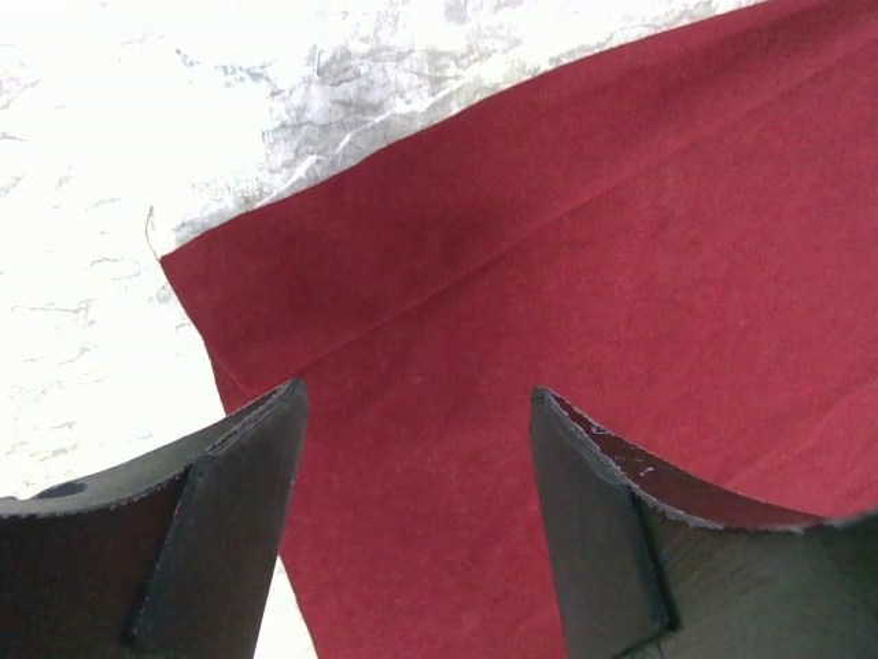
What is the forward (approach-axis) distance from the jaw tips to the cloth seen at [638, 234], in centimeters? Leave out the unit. 9.8
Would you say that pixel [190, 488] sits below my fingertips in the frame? yes
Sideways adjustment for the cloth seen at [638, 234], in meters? 0.091 right
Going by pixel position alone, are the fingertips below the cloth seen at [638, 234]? yes
